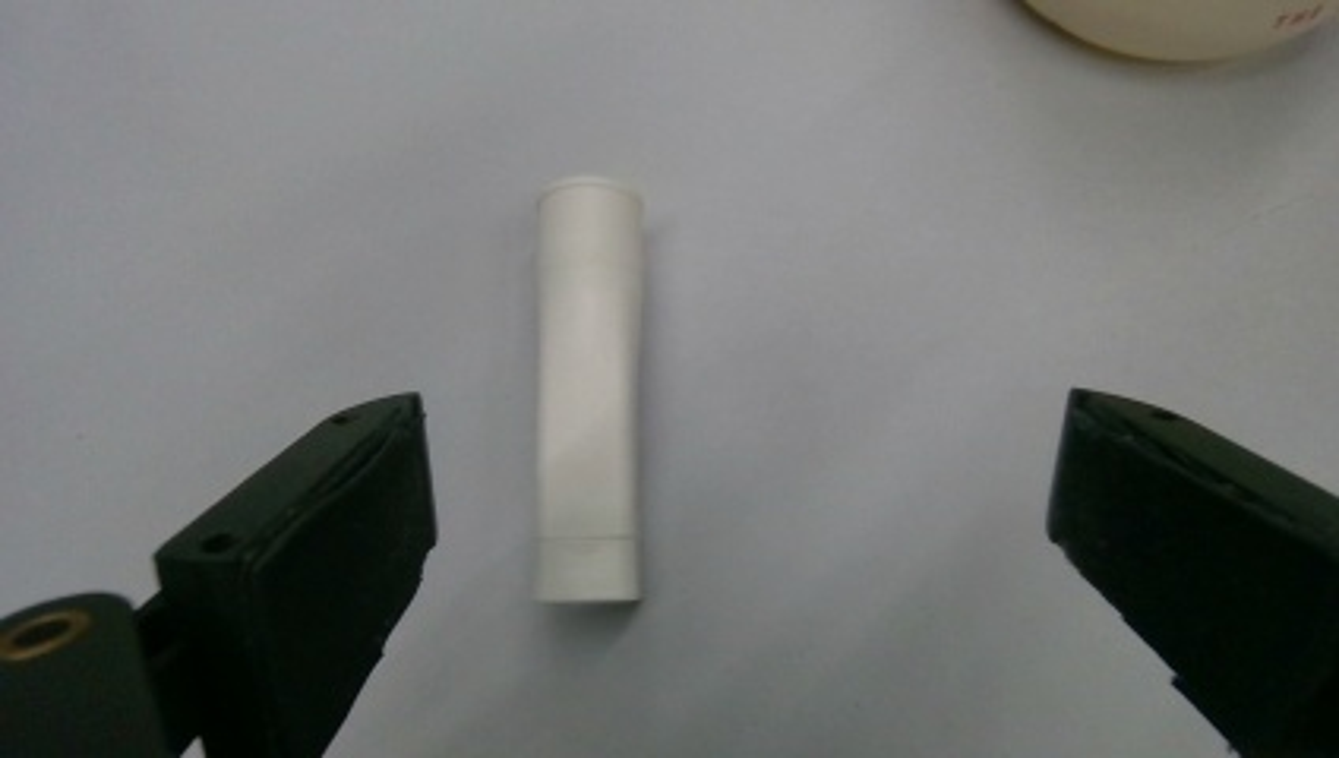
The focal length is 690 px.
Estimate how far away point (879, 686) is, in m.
0.14
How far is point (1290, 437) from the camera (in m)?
0.15
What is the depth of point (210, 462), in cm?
15.5
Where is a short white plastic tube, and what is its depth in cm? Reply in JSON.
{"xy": [588, 390], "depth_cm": 13.8}
